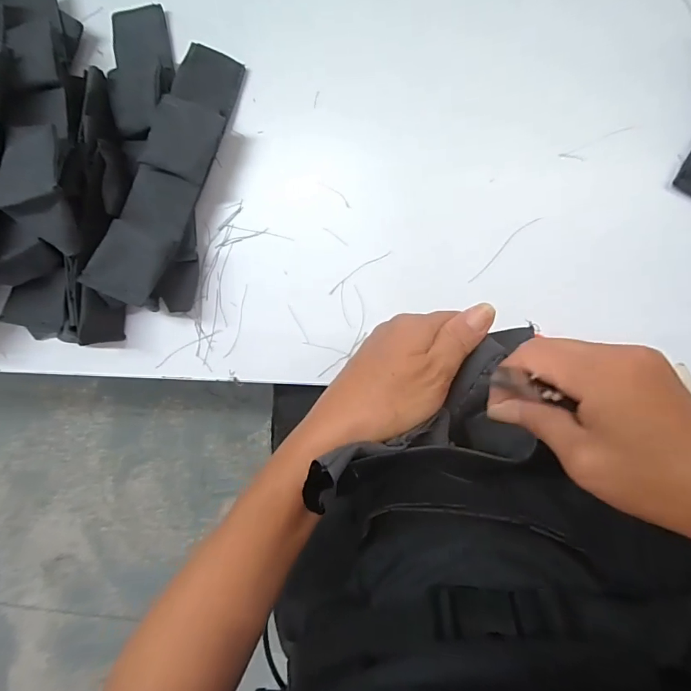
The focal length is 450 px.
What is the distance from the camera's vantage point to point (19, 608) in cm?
148.5

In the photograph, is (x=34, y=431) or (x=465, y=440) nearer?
(x=465, y=440)

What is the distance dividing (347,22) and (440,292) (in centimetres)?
21.3

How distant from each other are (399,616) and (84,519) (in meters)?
1.443

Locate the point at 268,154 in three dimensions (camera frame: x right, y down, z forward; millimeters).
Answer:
(-60, -148, 330)

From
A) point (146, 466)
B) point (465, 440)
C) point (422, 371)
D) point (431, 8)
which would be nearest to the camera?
point (422, 371)

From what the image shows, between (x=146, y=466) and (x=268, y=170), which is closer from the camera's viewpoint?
(x=268, y=170)

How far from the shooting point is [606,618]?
0.956 feet

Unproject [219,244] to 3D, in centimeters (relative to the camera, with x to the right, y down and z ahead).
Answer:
(-9.9, -8.0, 34.1)

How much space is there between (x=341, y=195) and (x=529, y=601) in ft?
0.955

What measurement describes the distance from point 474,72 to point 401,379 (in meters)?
0.243

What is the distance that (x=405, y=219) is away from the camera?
1.073ft

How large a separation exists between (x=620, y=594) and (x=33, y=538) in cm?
167.3

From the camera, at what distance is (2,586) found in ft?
4.827

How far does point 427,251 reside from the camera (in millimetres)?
328

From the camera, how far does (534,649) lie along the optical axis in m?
0.263

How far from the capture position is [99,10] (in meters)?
0.326

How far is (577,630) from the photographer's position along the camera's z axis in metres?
0.281

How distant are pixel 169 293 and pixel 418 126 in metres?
0.223

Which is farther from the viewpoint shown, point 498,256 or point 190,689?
point 498,256

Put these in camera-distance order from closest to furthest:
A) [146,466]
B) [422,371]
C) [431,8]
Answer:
[422,371] → [431,8] → [146,466]

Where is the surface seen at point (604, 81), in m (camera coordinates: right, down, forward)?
(0.175, -0.181, 0.295)

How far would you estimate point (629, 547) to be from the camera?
31.9 cm
